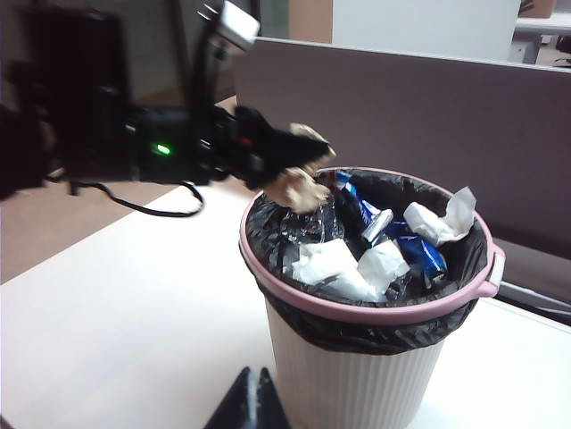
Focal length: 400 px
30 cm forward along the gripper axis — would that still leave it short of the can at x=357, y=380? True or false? false
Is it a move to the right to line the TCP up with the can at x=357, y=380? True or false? true
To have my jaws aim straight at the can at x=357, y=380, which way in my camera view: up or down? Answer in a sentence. Camera frame says down.
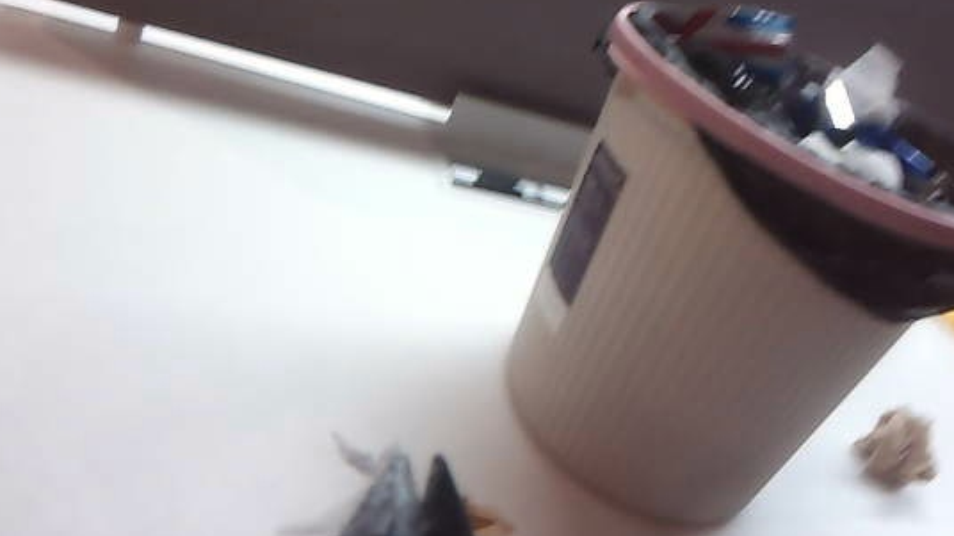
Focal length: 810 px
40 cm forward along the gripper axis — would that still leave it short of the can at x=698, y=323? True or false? false
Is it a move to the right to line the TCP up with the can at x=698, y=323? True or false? true
